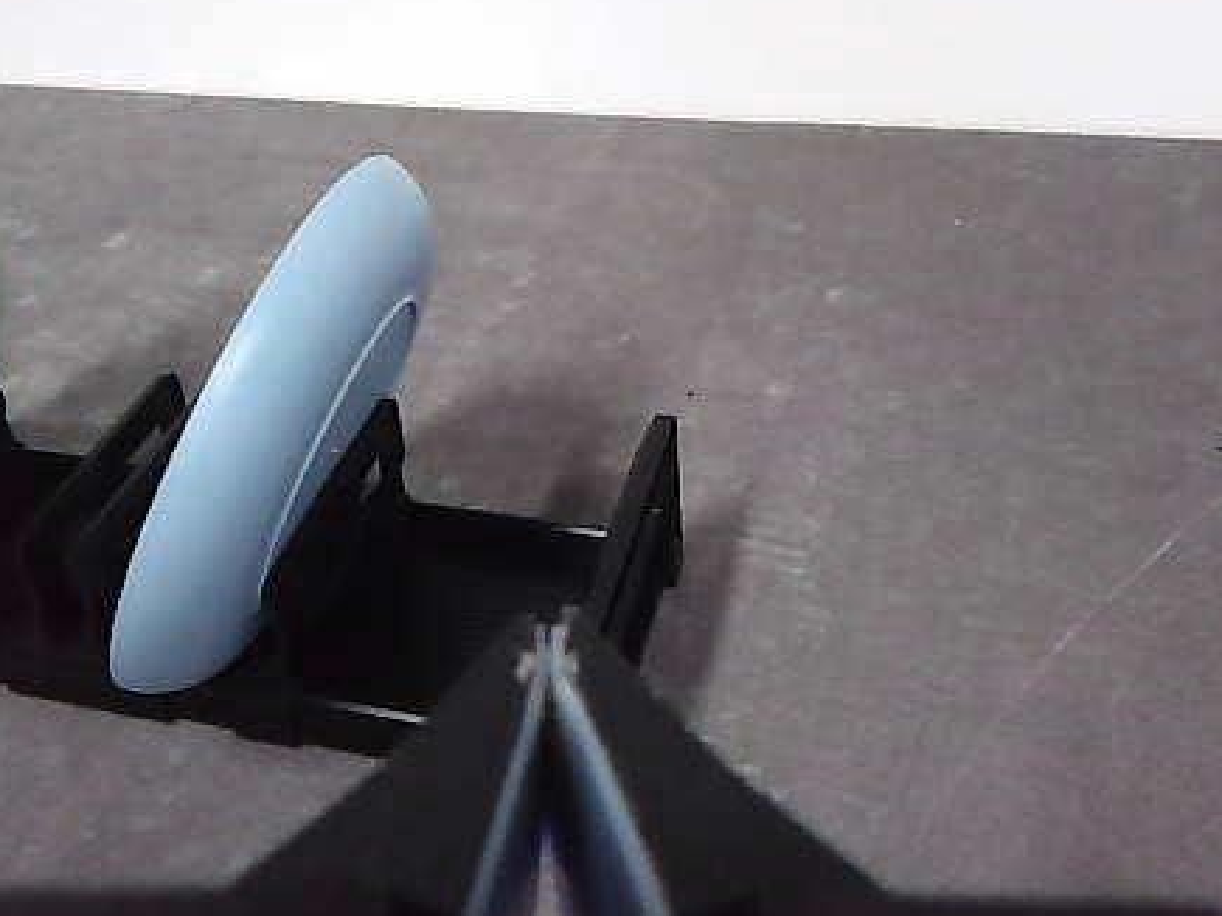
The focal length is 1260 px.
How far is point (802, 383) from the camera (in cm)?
58.9
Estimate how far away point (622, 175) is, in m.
0.76
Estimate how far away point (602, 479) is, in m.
0.55
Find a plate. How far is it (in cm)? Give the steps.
Pixel: (318, 349)
Edges: (126, 686), (414, 184)
Size in the image = √((414 - 126)² + (686 - 184)²) = 579 px
Real size ≈ 17.9 cm
Distance from the camera = focal length × real size / size in the image = 1260 × 17.9 / 579 = 39.0 cm
